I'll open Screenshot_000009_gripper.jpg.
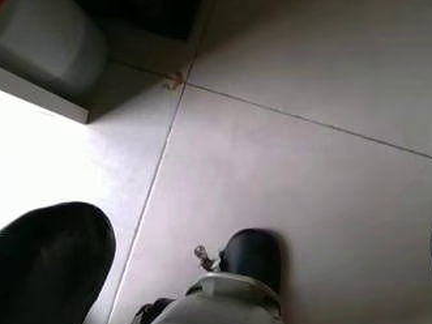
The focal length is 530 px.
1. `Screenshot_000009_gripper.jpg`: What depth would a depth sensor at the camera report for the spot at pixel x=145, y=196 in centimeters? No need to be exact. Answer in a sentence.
The distance from the camera to the spot at pixel x=145, y=196 is 65cm.
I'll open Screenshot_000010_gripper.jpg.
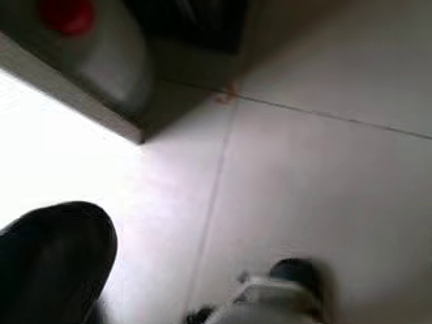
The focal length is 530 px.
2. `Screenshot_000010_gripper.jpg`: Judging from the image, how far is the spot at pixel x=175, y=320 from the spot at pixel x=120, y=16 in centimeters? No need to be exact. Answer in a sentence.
The direct distance between the spot at pixel x=175, y=320 and the spot at pixel x=120, y=16 works out to 36cm.
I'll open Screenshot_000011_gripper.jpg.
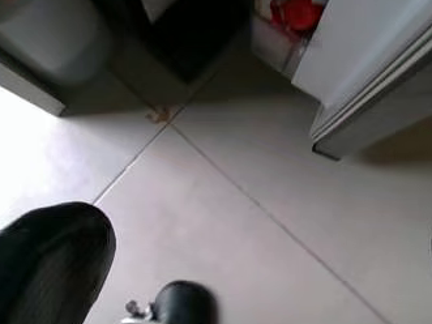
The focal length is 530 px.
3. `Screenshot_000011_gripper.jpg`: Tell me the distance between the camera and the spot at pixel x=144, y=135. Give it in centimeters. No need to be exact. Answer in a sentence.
Looking through the camera, the spot at pixel x=144, y=135 is about 65cm away.
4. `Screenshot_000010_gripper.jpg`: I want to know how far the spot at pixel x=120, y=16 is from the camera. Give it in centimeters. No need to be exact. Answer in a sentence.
The spot at pixel x=120, y=16 appears at a camera distance of 52cm.
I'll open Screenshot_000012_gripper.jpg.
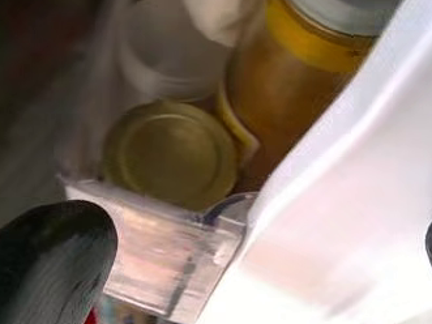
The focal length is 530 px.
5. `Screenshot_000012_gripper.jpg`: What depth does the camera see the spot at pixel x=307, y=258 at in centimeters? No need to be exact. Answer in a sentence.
The range from the camera to the spot at pixel x=307, y=258 is 13cm.
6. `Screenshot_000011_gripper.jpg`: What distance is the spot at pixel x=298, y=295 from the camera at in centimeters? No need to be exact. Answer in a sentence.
The spot at pixel x=298, y=295 sits 62cm from the camera.
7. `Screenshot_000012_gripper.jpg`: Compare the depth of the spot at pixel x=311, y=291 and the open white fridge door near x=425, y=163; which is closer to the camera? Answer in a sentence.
In the depth comparison of the spot at pixel x=311, y=291 and the open white fridge door near x=425, y=163, the closer one is the open white fridge door near x=425, y=163.
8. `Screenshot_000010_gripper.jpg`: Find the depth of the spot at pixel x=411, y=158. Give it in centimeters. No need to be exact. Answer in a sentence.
The distance between the lens and the spot at pixel x=411, y=158 is 64cm.
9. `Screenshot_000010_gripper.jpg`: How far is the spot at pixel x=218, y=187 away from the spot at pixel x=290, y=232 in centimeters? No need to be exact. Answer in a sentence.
Going straight from the spot at pixel x=218, y=187 to the spot at pixel x=290, y=232 covers 10cm.
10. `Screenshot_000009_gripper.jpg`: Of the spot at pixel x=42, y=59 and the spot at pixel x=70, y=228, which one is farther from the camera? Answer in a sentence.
Between the spot at pixel x=70, y=228 and the spot at pixel x=42, y=59, the more distant from the lens is the spot at pixel x=42, y=59.
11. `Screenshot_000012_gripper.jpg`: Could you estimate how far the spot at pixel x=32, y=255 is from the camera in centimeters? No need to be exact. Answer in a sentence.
The distance from the camera to the spot at pixel x=32, y=255 is 7cm.
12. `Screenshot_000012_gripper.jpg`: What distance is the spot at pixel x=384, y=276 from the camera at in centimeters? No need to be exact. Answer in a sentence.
The spot at pixel x=384, y=276 sits 12cm from the camera.
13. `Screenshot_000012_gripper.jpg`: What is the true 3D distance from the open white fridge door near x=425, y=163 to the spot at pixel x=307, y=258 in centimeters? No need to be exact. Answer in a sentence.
In the real scene, the open white fridge door near x=425, y=163 and the spot at pixel x=307, y=258 are separated by 5cm, point to point.
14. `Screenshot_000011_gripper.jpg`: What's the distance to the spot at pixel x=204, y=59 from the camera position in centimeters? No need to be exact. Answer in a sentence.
The scene depth at the spot at pixel x=204, y=59 is 64cm.
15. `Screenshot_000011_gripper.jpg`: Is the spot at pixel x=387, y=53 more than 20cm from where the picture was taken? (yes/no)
yes
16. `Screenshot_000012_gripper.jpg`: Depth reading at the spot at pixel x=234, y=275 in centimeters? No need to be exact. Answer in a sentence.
The camera sees the spot at pixel x=234, y=275 at a depth of 16cm.
